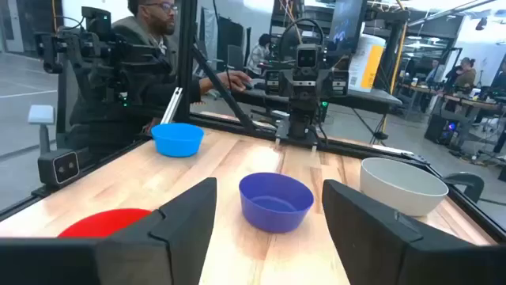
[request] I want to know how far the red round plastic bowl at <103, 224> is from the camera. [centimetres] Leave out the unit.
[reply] 29.5
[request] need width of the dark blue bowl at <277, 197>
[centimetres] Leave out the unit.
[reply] 11.3
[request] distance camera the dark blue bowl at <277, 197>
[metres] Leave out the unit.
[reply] 0.458
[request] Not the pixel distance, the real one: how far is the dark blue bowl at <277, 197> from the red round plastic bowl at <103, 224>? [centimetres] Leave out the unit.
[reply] 27.2
